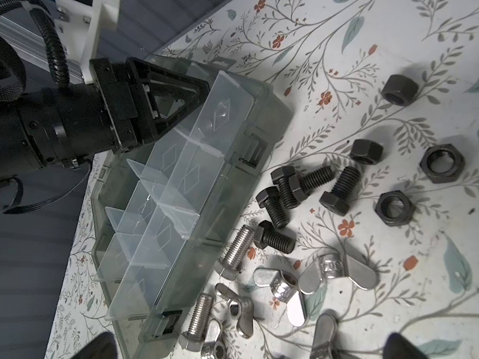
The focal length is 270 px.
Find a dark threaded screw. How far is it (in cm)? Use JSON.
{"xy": [268, 197], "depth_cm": 24.0}
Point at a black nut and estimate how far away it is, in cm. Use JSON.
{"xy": [440, 151], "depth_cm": 16.8}
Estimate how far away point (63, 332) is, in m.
0.533
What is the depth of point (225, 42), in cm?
37.8
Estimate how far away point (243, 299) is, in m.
0.248
